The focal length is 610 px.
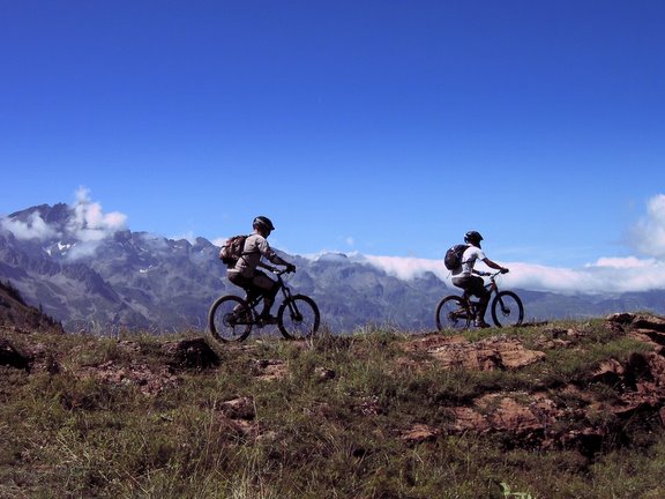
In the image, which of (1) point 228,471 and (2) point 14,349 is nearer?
(1) point 228,471

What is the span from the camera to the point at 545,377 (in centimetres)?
1308

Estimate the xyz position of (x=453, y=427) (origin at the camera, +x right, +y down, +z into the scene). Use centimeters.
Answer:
(218, 323, 1107)

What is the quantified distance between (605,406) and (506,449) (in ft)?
10.4

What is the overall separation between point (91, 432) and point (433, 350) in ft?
25.4

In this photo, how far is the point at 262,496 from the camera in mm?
7167

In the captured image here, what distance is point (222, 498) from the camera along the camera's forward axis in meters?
7.16

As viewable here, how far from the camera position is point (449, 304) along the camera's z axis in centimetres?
1897

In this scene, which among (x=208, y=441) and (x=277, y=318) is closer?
(x=208, y=441)

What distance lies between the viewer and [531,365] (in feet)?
44.4

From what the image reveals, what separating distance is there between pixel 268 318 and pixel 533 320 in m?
8.12

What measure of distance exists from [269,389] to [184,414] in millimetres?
2021

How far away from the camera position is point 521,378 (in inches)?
511

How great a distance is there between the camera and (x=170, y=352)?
39.9 ft

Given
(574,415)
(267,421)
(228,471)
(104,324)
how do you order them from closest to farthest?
1. (228,471)
2. (267,421)
3. (574,415)
4. (104,324)

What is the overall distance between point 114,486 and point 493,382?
7.87m

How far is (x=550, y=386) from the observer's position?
513 inches

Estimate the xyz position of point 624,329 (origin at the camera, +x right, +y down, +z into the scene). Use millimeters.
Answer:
(7652, 2111, 16106)

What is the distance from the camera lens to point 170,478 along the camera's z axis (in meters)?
7.73

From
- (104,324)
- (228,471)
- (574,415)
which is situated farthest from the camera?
(104,324)

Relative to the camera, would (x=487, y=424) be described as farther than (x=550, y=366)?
No

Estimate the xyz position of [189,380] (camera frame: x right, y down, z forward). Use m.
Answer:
(-2.62, 2.41, 11.22)

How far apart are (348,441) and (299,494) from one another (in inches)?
70.7
